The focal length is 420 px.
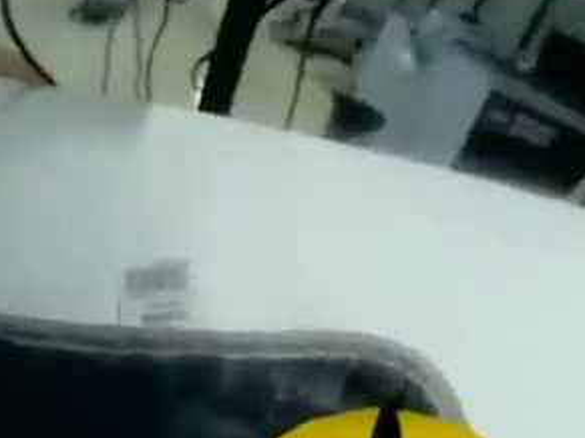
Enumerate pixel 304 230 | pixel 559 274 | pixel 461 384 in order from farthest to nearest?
pixel 559 274, pixel 304 230, pixel 461 384

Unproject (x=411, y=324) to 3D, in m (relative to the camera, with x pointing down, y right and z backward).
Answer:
(0.045, 0.049, -0.172)

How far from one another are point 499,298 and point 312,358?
0.397ft

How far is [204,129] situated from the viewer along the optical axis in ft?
0.847

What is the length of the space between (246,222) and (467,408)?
0.125 metres

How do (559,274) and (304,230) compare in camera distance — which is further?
(559,274)

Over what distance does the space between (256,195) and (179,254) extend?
0.062 meters

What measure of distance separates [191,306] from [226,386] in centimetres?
3.1

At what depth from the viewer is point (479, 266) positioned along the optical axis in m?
0.226

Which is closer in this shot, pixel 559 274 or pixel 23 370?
pixel 23 370

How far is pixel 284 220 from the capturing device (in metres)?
0.207

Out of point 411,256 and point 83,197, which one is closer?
point 83,197

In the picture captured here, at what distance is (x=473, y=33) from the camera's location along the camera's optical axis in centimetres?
185.4

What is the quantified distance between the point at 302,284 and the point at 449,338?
6.8 centimetres

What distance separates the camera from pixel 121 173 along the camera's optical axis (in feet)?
0.640

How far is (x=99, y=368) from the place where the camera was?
129mm

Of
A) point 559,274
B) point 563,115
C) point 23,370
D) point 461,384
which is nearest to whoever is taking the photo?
point 23,370

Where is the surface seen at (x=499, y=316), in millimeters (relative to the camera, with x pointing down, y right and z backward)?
(50, 103, -193)

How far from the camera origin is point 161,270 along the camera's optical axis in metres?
0.157

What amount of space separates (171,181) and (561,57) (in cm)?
316.6

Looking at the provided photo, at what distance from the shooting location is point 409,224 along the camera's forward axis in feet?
0.789

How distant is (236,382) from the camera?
13.9cm

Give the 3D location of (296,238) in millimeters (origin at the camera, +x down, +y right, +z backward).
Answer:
(9, 2, -198)
